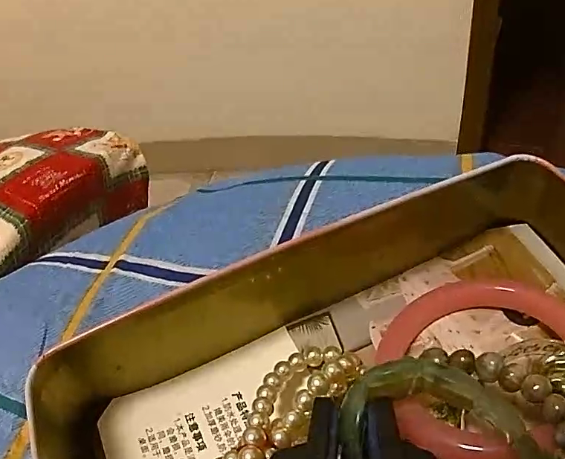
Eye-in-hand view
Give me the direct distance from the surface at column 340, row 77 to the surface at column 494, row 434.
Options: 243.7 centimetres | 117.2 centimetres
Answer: 117.2 centimetres
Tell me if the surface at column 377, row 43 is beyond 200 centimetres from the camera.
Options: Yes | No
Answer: No
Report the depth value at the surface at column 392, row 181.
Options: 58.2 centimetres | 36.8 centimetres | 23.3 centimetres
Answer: 23.3 centimetres
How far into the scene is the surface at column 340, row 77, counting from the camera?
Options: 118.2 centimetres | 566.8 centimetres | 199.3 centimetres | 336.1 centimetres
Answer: 118.2 centimetres
